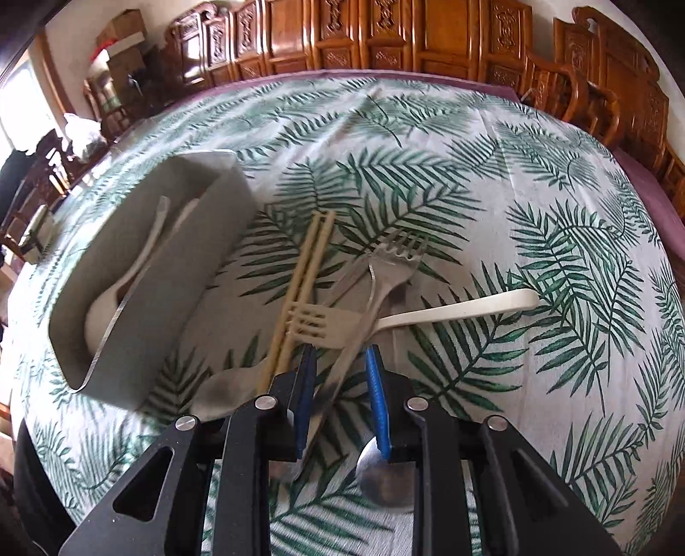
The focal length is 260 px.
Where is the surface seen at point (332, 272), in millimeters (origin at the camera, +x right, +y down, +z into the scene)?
(-5, -10, 167)

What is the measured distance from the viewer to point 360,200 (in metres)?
0.199

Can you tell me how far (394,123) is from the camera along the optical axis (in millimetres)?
268

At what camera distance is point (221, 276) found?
0.176 m

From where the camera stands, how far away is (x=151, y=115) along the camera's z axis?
1034 millimetres

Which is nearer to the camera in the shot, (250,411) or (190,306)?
(250,411)

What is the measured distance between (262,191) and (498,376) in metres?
0.231

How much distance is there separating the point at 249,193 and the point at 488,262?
182 mm

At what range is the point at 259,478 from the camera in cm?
4.9

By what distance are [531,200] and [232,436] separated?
0.878 ft

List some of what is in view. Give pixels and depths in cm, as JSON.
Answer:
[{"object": "metal fork", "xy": [385, 274], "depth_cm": 15.6}]

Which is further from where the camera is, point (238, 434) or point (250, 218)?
point (250, 218)

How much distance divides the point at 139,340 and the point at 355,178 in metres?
0.203

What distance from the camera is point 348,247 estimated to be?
175 millimetres

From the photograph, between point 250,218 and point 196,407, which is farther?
point 250,218

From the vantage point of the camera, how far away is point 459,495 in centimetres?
4.2

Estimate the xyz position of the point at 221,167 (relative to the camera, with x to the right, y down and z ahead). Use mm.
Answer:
(-99, -101, 186)

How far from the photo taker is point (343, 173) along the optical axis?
0.719ft
